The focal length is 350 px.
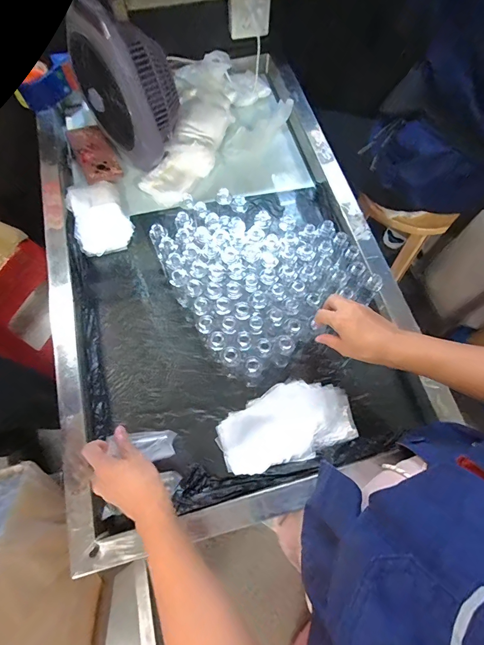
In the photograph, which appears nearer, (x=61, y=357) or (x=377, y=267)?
(x=61, y=357)

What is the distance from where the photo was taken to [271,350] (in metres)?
0.548

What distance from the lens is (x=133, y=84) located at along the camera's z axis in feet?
2.043

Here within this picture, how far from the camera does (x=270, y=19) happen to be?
79.3 centimetres

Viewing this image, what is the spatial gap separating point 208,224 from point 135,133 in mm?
242

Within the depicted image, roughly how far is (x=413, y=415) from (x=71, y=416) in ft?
1.826

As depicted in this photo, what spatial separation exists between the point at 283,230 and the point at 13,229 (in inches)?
30.21

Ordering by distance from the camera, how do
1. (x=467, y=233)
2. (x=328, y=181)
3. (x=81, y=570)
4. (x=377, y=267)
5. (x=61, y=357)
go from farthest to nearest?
1. (x=467, y=233)
2. (x=328, y=181)
3. (x=377, y=267)
4. (x=61, y=357)
5. (x=81, y=570)

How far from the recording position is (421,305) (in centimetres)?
130.3

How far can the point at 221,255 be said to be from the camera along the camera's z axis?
61.8 cm

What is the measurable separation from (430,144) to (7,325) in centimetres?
108.6

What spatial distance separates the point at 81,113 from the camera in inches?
32.78

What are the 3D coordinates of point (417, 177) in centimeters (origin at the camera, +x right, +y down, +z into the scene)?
(33.3, -27.7, 66.9)

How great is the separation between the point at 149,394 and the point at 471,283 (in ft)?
3.556

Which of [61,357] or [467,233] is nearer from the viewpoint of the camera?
[61,357]

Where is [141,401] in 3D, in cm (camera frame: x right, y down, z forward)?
(-17.3, 13.6, 60.5)

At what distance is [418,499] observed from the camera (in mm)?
269

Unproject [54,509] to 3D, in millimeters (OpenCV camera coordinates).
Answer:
(-327, 326, 613)

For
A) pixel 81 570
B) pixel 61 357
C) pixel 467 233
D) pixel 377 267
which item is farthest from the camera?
pixel 467 233

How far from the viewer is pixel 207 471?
1.799 ft

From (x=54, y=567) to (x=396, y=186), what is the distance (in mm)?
928

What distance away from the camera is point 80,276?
0.657 metres

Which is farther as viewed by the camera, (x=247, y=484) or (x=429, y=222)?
(x=429, y=222)
